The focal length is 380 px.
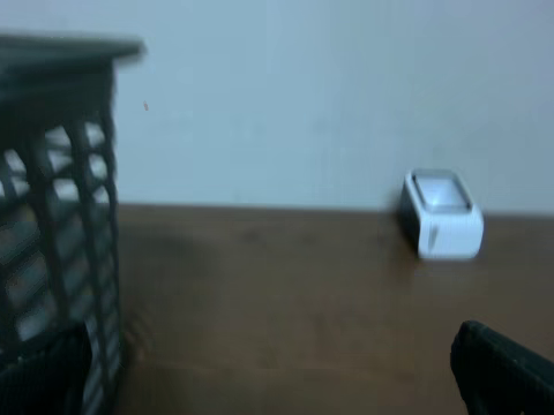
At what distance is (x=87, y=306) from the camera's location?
0.221 metres

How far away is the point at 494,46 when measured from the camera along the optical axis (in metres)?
0.544

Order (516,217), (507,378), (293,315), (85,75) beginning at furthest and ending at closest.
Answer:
(516,217), (293,315), (85,75), (507,378)

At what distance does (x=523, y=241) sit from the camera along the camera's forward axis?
57.6cm

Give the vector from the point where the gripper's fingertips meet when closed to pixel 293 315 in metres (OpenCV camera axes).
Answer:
(0.021, 0.084, 0.313)

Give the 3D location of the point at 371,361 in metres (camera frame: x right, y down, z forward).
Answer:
(0.089, 0.147, 0.357)

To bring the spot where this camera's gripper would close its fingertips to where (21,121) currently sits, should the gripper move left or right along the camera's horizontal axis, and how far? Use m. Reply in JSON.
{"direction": "left", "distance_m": 0.096}

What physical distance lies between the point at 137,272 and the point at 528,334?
17.65 inches

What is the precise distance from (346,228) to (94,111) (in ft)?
1.471

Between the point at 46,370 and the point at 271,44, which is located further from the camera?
the point at 271,44

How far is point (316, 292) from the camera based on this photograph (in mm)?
446

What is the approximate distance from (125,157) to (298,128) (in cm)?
28.4

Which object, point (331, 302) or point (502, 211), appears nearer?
point (331, 302)

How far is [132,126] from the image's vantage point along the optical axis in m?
0.584

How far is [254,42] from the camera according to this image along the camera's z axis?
53.4 centimetres

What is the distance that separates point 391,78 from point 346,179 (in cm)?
16.9

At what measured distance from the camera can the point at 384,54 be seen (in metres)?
0.545

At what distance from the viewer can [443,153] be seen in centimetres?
61.2

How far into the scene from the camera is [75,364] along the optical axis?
0.288 ft

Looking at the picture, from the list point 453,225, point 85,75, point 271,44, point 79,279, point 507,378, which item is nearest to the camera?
point 507,378

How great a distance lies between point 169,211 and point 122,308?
231 mm

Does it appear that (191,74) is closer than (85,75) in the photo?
No

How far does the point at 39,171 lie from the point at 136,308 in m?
0.283

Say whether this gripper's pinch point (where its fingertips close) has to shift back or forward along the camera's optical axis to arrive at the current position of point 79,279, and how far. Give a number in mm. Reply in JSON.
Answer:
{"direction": "forward", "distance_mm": 112}

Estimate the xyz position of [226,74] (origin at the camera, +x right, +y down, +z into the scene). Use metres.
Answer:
(-0.074, -0.197, 0.552)

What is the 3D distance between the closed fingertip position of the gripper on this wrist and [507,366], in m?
0.053

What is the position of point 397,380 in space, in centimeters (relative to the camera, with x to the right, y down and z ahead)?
(10.9, 15.7, 33.9)
